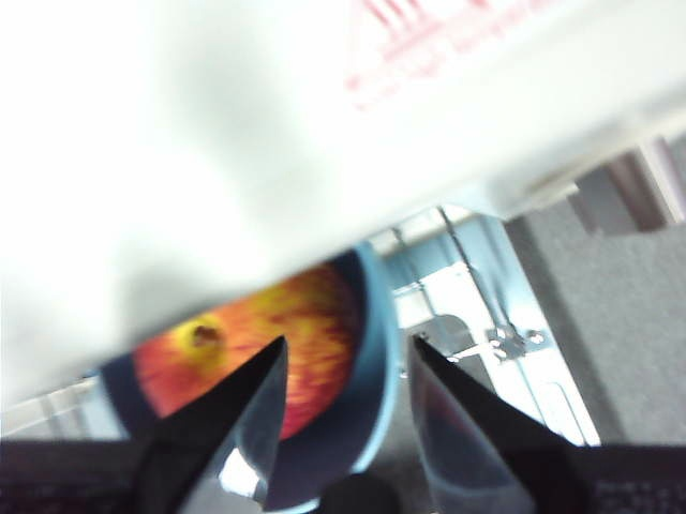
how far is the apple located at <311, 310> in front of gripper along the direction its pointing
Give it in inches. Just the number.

1.0

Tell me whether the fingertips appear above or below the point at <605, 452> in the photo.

above

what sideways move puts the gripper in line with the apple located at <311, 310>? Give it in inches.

left 0.5

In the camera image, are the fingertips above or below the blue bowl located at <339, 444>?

above

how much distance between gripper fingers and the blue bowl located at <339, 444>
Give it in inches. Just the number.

1.7

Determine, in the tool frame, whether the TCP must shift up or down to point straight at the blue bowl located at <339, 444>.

down

